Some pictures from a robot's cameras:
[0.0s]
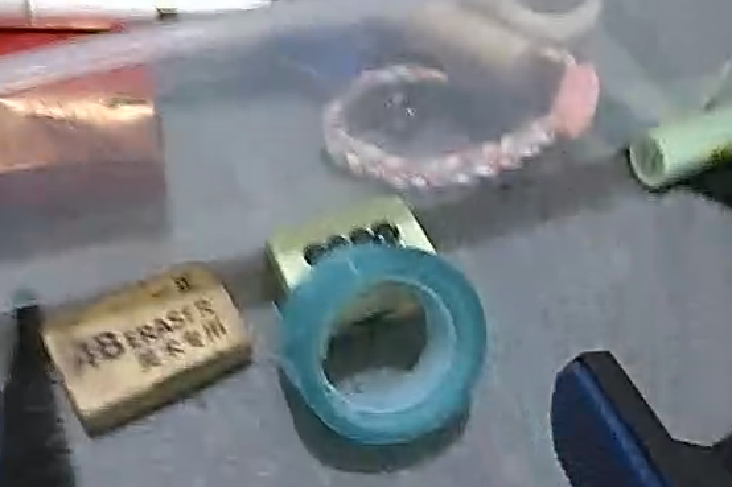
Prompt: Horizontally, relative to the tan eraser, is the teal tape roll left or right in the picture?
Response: Right.

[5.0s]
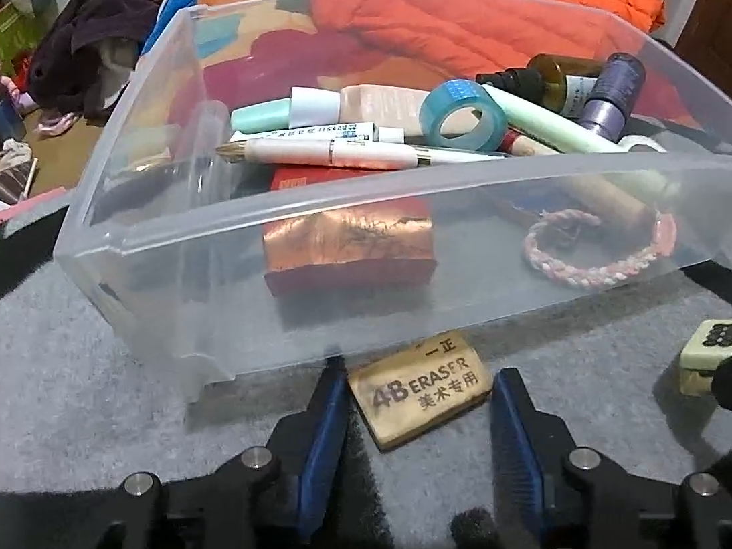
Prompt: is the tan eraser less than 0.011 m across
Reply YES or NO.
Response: NO.

